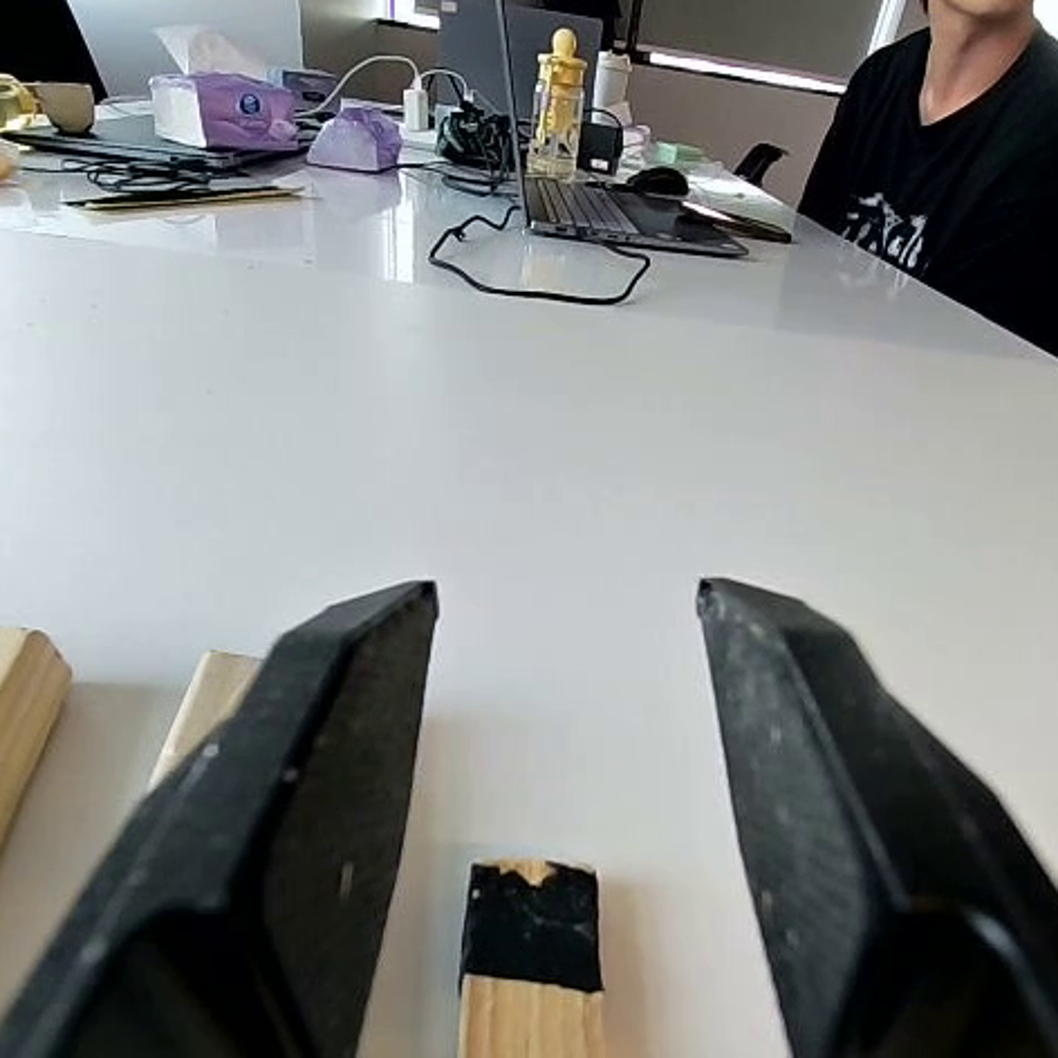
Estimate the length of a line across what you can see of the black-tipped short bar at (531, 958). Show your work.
Actual size ≈ 2.2 cm
Edge pixels: (462, 958), (599, 958)
Size in the image = 599 - 462 = 137 px
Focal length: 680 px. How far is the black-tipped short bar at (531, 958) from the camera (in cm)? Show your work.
Distance = focal length × actual size / size in the image = 680 × 2.2 / 137 = 10.9 cm
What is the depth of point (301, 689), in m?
0.07
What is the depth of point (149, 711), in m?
0.15
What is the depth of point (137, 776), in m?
0.14
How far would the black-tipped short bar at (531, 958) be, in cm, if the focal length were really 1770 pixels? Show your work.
Distance = focal length × actual size / size in the image = 1770 × 2.2 / 137 = 28.4 cm
